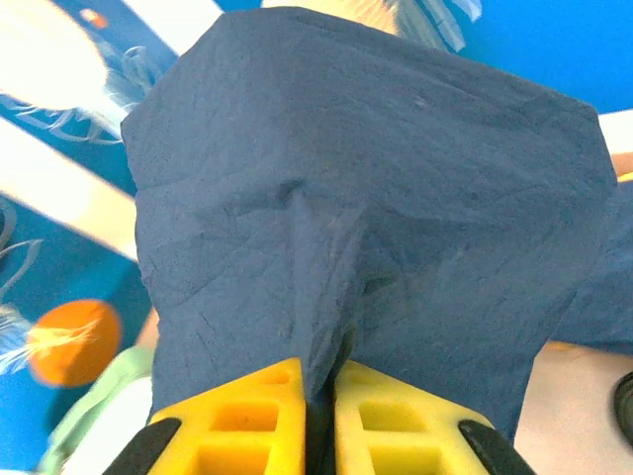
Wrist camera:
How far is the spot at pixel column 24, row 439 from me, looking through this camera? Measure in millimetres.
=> The spot at pixel column 24, row 439 sits about 665 millimetres away.
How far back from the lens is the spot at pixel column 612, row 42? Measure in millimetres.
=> That's 382 millimetres.
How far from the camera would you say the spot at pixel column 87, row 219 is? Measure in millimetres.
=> The spot at pixel column 87, row 219 sits about 746 millimetres away.
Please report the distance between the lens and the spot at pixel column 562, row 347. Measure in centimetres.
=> That's 47.2 centimetres.
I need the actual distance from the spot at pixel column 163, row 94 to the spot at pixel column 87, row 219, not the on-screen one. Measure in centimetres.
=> 73.2 centimetres
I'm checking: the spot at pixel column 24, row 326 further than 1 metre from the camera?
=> no
